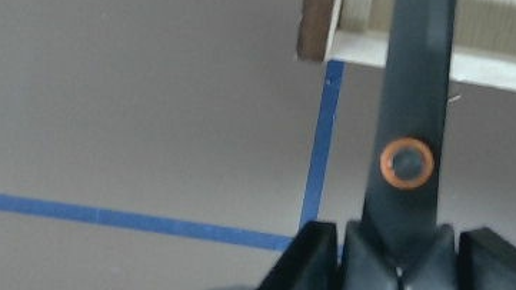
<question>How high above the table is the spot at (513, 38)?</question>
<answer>11 cm</answer>
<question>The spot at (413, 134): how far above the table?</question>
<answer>26 cm</answer>
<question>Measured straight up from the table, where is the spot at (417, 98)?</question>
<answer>26 cm</answer>
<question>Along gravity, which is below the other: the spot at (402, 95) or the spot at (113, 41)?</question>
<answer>The spot at (113, 41)</answer>
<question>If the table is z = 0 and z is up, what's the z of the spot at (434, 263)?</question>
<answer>26 cm</answer>
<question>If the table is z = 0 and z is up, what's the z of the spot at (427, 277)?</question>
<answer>26 cm</answer>
